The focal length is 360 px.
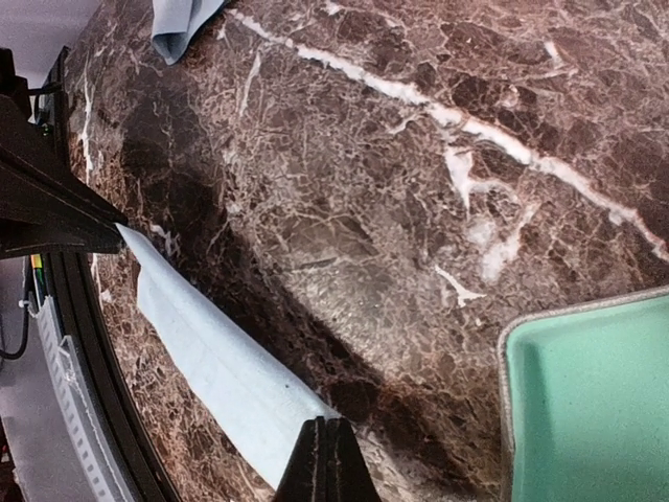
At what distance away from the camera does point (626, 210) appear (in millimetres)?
78

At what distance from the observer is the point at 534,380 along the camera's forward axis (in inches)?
3.32

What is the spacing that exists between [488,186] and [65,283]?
295 millimetres

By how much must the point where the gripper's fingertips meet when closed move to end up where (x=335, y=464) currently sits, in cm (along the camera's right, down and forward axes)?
(0.2, -0.6, -2.5)

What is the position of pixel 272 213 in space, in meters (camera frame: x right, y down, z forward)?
(-0.020, -0.015, 0.138)

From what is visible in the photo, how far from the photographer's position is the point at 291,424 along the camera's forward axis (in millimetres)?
110

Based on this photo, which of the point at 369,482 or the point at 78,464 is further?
the point at 78,464

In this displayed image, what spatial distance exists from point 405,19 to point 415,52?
18 millimetres

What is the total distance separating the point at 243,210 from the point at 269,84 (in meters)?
0.06

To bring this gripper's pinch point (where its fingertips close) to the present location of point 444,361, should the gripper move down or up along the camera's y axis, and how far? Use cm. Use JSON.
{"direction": "up", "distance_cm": 1.9}

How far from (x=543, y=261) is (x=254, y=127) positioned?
123mm

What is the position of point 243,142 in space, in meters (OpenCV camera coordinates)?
(-0.036, -0.048, 0.150)

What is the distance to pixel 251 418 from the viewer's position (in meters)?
0.12

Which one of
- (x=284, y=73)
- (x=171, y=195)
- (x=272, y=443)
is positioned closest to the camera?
(x=272, y=443)

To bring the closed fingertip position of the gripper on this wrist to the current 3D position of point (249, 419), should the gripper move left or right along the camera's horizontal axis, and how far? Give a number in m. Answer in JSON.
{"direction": "left", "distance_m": 0.029}

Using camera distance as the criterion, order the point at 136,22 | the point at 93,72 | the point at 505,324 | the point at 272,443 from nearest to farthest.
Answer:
1. the point at 505,324
2. the point at 272,443
3. the point at 136,22
4. the point at 93,72

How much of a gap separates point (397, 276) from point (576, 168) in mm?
66

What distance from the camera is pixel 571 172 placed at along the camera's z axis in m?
0.09

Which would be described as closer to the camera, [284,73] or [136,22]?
[284,73]

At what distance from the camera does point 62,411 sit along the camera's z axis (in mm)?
227

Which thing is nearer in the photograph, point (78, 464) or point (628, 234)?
point (628, 234)

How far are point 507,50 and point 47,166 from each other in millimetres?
170

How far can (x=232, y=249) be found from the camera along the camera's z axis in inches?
5.76

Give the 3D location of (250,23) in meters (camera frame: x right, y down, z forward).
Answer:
(-0.039, -0.119, 0.159)

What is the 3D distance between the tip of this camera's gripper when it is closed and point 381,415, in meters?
0.02

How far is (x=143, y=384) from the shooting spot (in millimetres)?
172

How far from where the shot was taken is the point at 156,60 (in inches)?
7.94
